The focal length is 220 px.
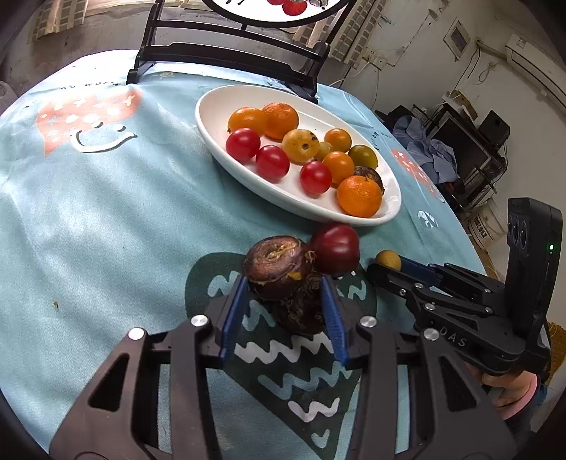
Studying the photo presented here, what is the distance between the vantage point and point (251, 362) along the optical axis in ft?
0.341

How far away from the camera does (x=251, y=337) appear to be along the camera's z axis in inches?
4.44

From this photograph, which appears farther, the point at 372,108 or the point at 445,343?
the point at 372,108

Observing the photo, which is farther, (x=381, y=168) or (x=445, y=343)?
(x=381, y=168)

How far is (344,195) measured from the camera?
7.58 inches

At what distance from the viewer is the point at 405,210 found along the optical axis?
26.4cm

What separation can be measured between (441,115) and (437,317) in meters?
1.672

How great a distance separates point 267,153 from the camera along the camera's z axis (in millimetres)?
173

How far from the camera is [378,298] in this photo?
167mm

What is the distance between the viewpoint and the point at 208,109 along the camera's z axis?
197 millimetres

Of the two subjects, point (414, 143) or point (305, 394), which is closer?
point (305, 394)

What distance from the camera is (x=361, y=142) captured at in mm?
306

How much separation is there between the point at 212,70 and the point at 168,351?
1.531ft

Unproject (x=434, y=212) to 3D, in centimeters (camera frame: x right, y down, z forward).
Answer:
(27.0, -2.2, 32.0)

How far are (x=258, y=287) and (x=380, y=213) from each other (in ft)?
0.496

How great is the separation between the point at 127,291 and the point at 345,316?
11.5 cm

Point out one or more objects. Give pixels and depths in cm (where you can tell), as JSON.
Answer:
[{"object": "black wooden stand", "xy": [226, 53], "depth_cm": 30.4}, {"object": "light blue patterned cloth", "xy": [88, 212]}, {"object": "dark red plum", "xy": [333, 253], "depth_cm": 14.0}, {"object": "white oval plate", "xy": [219, 141]}, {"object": "small yellow fruit", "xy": [388, 260], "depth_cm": 16.7}]

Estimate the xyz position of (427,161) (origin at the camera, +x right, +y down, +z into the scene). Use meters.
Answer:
(0.716, -0.311, 0.872)
